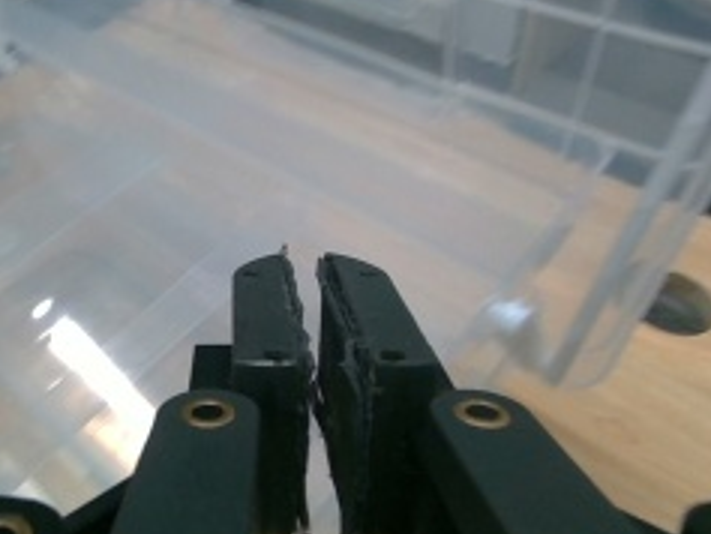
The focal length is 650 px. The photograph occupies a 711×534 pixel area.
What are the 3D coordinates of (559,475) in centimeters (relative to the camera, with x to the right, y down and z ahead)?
(1.9, 2.0, 6.8)

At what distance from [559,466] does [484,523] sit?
11mm

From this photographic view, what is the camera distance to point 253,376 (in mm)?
82

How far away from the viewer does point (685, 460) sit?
34.6cm

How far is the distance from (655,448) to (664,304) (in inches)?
3.91

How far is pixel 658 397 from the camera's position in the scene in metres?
0.37

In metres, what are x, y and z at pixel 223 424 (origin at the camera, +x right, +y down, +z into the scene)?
(-0.015, 0.018, 0.071)

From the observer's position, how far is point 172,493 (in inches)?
2.35

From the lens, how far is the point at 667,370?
381mm

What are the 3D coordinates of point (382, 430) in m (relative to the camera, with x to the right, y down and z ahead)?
(0.003, 0.020, 0.083)

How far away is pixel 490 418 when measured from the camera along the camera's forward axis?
0.259 ft

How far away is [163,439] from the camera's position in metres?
0.07

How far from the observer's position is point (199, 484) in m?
0.06

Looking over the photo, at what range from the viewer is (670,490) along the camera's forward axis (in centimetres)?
33.5
